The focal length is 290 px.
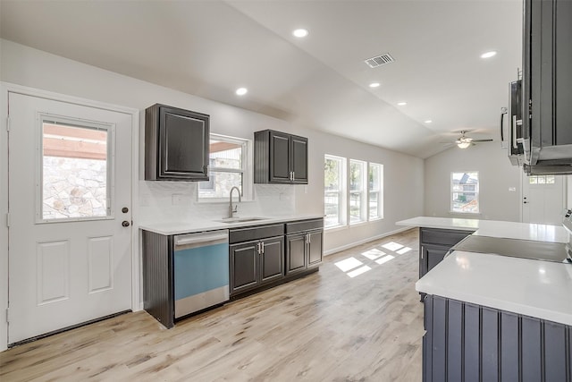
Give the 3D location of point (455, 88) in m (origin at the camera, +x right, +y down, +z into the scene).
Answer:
(2.56, -1.56, 4.39)

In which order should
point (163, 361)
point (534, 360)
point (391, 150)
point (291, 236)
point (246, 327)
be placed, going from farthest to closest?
point (391, 150) → point (291, 236) → point (246, 327) → point (163, 361) → point (534, 360)

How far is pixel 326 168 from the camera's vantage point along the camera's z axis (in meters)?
5.86

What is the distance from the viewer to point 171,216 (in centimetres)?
332

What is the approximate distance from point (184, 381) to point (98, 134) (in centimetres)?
234

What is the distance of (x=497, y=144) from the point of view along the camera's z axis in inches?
346

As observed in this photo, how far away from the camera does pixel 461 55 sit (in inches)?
131

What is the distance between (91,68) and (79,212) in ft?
4.47

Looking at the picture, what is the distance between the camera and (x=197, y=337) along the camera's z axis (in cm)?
252

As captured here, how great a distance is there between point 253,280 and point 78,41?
2870 mm

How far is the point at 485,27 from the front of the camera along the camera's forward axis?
2.75 m

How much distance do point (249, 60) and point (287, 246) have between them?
2327mm

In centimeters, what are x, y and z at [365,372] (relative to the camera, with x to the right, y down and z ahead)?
(56, 128, 204)

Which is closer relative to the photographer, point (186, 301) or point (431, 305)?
point (431, 305)

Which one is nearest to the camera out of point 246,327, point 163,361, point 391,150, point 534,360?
point 534,360

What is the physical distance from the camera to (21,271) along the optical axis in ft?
7.80

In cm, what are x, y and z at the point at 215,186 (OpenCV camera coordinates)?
(-93, -6, 385)

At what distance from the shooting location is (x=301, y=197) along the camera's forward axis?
5059 millimetres

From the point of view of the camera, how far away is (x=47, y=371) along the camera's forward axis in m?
2.05

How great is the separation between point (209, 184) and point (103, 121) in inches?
54.0

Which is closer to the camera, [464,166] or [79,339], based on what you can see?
[79,339]

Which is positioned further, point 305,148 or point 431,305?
point 305,148

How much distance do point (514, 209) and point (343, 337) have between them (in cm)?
880
